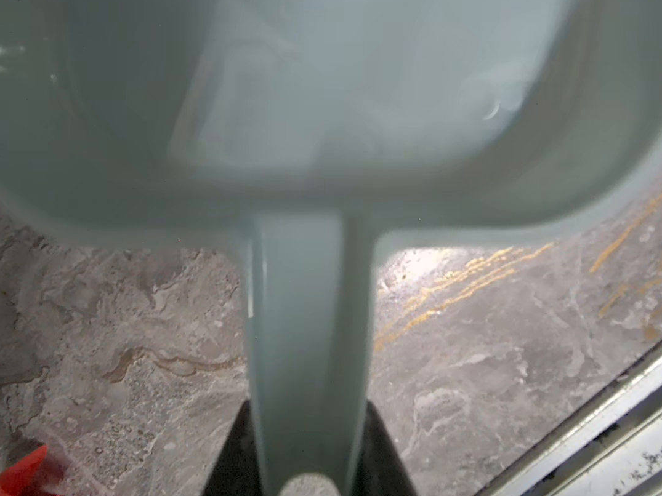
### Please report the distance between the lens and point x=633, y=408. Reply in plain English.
Approximately 17.3 centimeters.

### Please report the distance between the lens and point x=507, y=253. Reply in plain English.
Approximately 14.7 centimeters.

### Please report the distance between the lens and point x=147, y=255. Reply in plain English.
Approximately 16.5 centimeters.

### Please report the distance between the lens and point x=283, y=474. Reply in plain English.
Approximately 8.1 centimeters.

